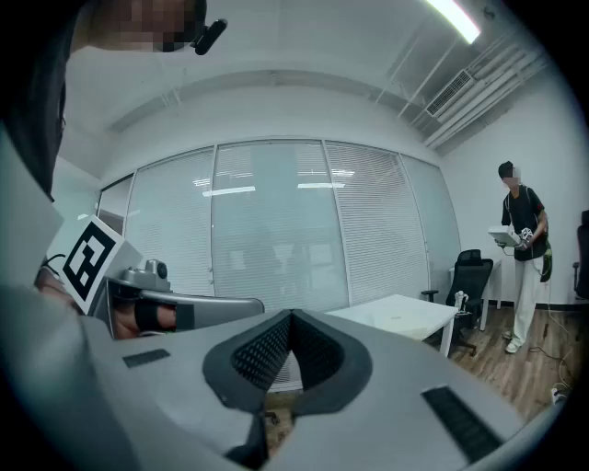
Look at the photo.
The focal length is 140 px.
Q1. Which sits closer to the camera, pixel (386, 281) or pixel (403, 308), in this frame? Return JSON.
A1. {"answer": "pixel (403, 308)"}

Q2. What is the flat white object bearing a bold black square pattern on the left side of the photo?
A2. A fiducial marker

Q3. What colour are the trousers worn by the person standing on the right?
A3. The trousers are white.

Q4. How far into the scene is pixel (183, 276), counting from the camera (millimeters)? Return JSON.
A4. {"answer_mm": 892}

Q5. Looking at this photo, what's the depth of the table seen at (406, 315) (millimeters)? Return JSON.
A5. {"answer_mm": 654}

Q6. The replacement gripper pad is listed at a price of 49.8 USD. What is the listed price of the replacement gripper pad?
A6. The listed price is 49.8 USD.

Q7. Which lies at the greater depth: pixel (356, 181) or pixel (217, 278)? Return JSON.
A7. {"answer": "pixel (356, 181)"}

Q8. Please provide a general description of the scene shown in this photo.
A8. The photo shows an indoor office space viewed through a wide-angle lens, with a gripper in the foreground and glass partitions with blinds behind it. One person is close to the camera on the left, while another stands on the right holding a device. Office furniture and a wood-look floor are also visible.

